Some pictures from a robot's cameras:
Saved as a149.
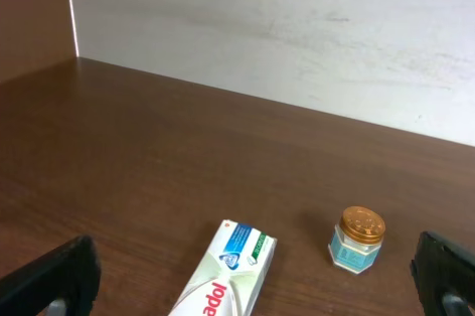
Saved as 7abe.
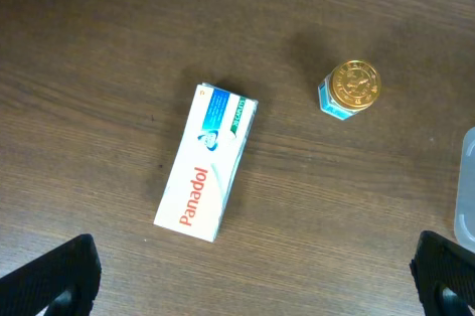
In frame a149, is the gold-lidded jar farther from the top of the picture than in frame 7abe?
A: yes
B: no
A
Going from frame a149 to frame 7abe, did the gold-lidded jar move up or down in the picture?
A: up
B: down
A
